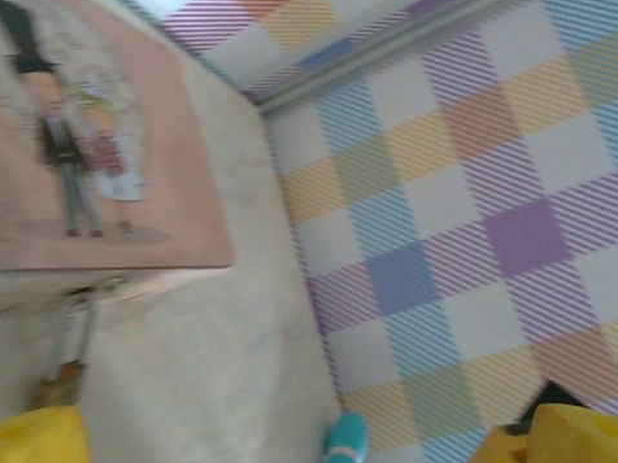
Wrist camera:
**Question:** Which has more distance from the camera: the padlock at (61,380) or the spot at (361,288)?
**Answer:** the spot at (361,288)

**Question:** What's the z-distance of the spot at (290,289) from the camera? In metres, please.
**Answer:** approx. 0.659 m

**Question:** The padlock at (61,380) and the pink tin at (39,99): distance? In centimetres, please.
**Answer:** approx. 14.8 cm

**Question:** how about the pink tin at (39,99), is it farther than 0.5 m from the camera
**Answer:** no

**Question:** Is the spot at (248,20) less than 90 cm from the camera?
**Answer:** yes

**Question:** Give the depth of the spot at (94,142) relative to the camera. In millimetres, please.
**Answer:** approx. 269 mm

